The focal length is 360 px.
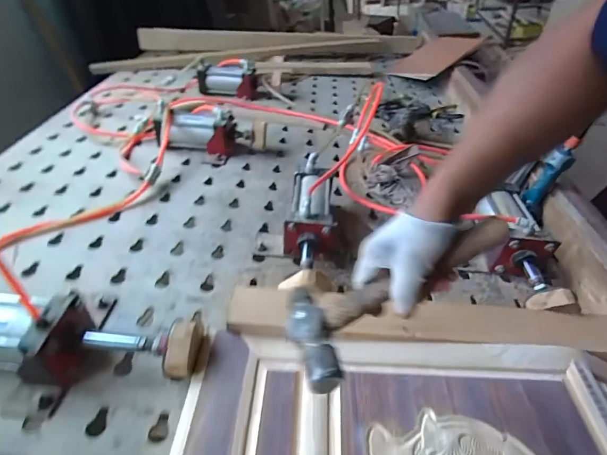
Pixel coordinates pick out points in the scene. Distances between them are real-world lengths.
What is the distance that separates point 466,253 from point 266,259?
467mm

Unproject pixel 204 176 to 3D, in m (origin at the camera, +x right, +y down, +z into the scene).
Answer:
(-0.273, -0.141, 0.984)

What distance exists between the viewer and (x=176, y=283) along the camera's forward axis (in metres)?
0.701

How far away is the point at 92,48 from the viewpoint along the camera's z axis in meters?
1.734

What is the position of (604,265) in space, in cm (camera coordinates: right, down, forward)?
(56.7, 7.2, 67.7)

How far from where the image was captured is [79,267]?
71.9 centimetres

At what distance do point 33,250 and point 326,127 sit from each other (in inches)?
34.78

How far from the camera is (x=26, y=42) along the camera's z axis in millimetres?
1579

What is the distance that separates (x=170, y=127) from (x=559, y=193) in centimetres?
100.4

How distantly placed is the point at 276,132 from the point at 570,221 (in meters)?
0.850

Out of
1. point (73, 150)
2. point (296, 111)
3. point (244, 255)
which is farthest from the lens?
point (296, 111)

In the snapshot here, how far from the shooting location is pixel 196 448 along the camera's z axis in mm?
454

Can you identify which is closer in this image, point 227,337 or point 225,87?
point 227,337

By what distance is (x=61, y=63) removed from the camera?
5.611 ft

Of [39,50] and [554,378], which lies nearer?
[554,378]

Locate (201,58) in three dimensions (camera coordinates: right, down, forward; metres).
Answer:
(-0.464, -0.773, 1.633)

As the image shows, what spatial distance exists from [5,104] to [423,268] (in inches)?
85.16

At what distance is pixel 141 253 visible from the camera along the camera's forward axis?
760mm

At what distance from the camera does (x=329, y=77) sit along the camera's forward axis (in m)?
1.585

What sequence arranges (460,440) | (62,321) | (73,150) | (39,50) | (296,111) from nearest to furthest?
(460,440)
(62,321)
(73,150)
(296,111)
(39,50)

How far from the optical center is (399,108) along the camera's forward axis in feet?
4.287

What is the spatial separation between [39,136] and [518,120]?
125.5cm
